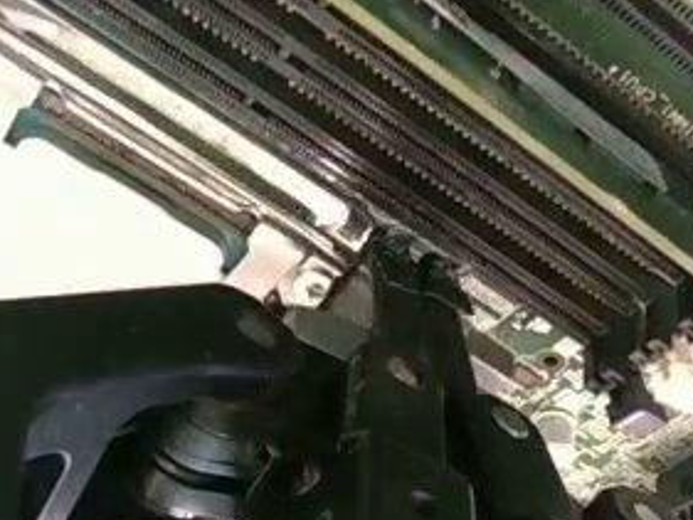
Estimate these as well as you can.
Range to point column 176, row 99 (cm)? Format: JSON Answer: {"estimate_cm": 15.3}
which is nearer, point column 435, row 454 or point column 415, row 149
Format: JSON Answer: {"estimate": "point column 435, row 454"}
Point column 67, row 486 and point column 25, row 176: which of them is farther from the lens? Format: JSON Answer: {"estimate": "point column 25, row 176"}
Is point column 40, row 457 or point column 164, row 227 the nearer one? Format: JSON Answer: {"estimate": "point column 40, row 457"}
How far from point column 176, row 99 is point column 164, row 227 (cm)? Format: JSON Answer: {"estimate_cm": 2.2}
